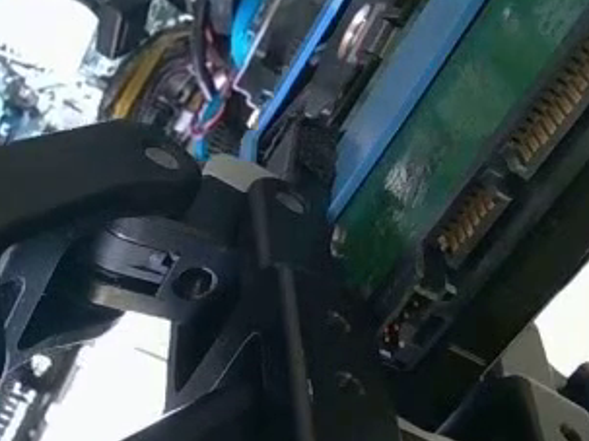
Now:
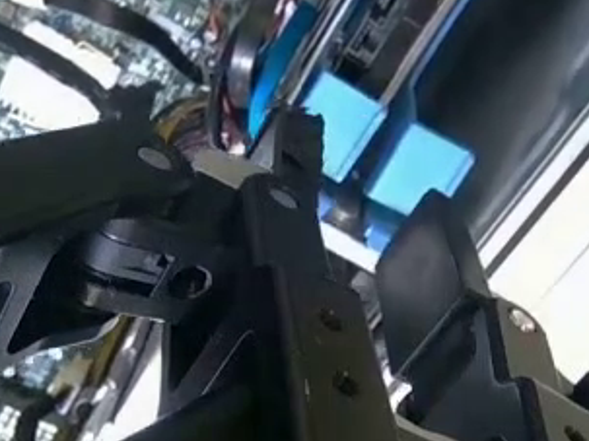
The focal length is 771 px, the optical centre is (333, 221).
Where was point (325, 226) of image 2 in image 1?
hidden
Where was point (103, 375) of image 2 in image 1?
hidden
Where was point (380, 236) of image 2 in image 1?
hidden
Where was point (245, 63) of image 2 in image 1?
out of view
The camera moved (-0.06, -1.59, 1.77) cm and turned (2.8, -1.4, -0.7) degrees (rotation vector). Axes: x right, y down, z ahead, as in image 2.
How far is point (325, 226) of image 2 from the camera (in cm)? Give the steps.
Same point in image 1: hidden, so can't triangulate
Depth ≈ 23.2 cm
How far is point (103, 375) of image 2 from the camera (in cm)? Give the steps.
Same point in image 1: hidden, so can't triangulate
Depth ≈ 40.8 cm
